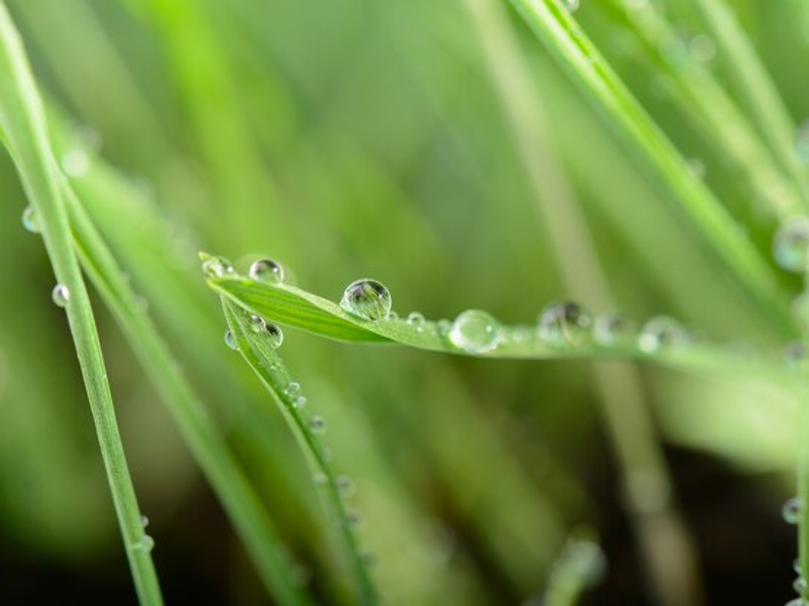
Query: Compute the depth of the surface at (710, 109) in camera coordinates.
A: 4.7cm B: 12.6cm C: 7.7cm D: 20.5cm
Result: C
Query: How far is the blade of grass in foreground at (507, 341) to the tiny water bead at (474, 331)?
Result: 0.2cm
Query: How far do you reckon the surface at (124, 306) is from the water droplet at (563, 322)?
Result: 2.1cm
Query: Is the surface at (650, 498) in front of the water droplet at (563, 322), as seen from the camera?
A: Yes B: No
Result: B
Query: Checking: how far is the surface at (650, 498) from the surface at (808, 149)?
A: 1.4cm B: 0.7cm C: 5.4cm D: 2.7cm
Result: D
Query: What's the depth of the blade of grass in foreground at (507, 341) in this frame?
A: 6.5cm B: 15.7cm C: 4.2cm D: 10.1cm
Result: A
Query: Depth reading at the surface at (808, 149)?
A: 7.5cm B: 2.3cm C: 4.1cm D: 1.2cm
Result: A
